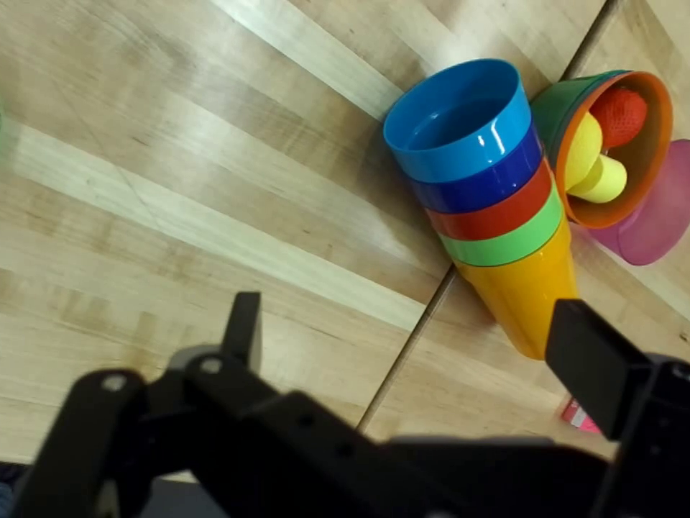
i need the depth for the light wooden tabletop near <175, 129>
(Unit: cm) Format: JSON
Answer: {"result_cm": 30.1}
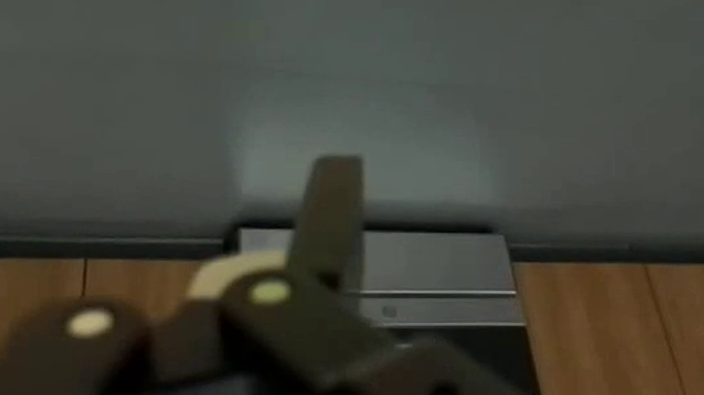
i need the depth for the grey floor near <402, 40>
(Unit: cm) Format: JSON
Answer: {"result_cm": 186.1}
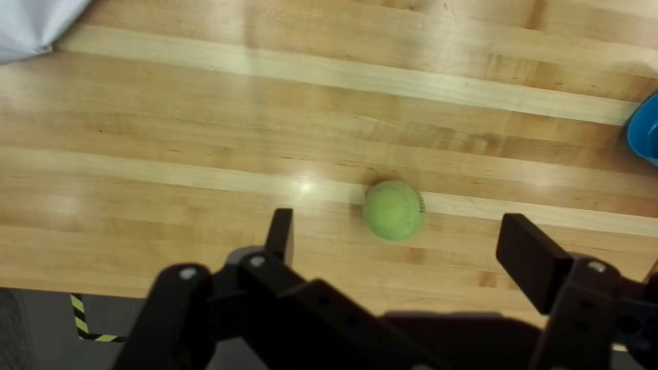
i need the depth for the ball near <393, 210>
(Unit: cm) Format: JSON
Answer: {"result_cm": 37.7}
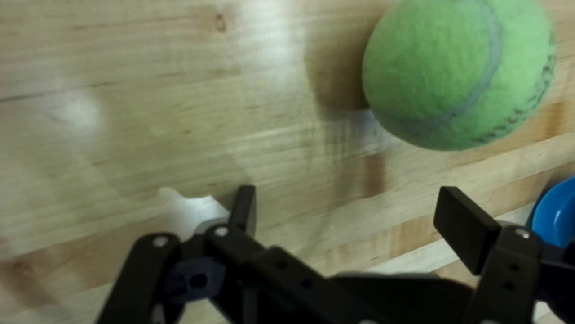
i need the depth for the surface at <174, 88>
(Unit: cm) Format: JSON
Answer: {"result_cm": 13.0}
